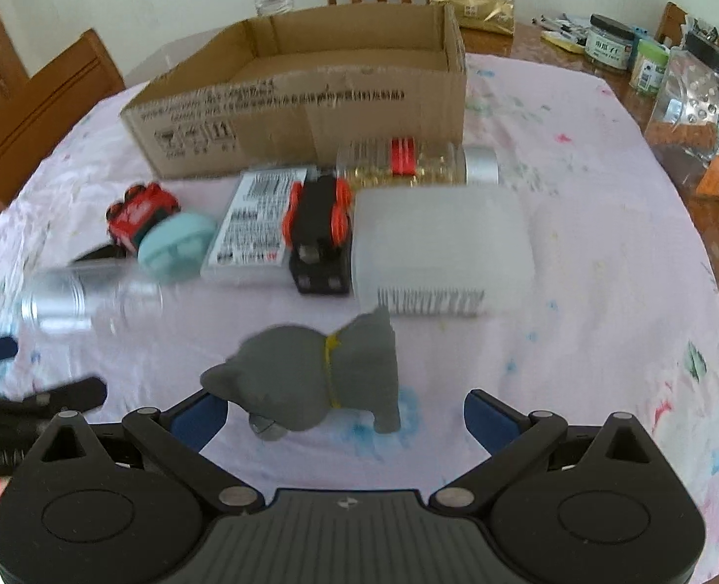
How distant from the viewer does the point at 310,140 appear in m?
0.229

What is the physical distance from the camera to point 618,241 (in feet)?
0.654

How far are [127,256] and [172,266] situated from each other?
5.6 cm

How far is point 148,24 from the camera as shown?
1025 millimetres

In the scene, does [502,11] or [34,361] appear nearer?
[34,361]

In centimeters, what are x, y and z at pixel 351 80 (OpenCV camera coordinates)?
(-0.4, -12.3, 18.8)

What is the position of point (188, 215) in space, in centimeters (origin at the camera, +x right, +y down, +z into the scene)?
(-11.0, -5.0, 21.4)

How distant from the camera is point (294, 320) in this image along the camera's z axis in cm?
19.0

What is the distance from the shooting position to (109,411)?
0.166 metres

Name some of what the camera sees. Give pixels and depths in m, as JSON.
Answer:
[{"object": "grey elephant", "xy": [309, 376], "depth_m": 0.119}]

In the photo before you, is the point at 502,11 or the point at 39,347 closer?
the point at 39,347

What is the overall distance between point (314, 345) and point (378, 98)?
0.153 meters

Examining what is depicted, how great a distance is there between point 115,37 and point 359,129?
1.695m

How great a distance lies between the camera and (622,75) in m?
0.362

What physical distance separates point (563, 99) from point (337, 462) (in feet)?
1.278

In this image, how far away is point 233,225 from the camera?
0.205 m

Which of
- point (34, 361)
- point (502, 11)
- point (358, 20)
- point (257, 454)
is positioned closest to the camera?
point (257, 454)

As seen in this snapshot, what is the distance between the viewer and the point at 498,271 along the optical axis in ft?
0.511
